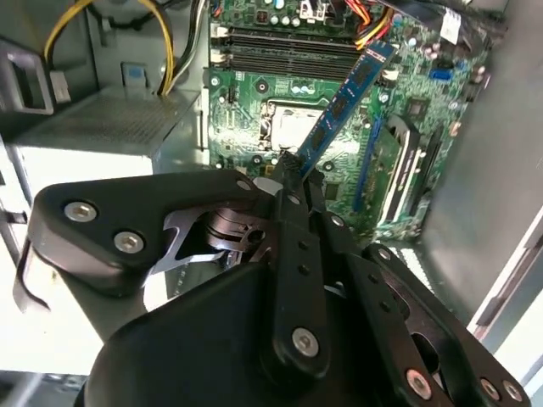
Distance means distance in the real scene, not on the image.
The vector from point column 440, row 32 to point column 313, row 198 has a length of 6 inches.
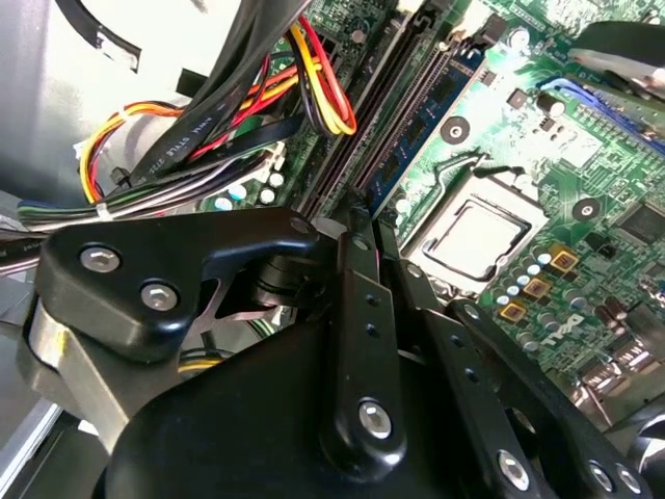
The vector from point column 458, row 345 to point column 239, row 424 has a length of 2 inches.
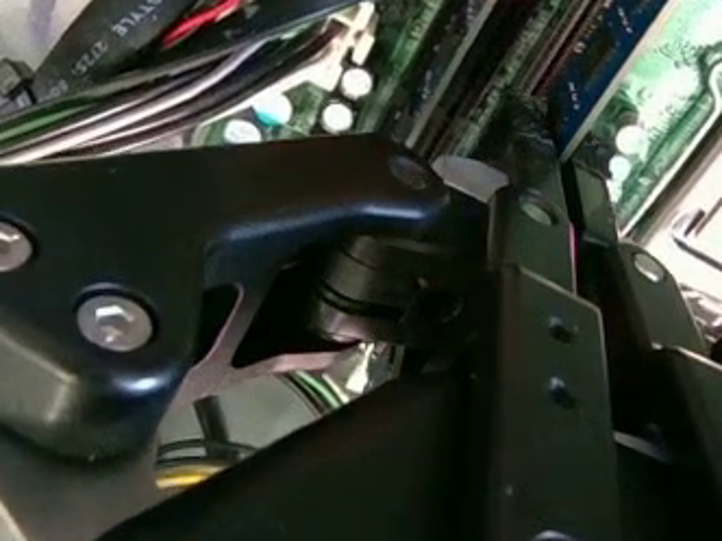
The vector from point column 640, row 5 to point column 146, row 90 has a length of 3 inches.
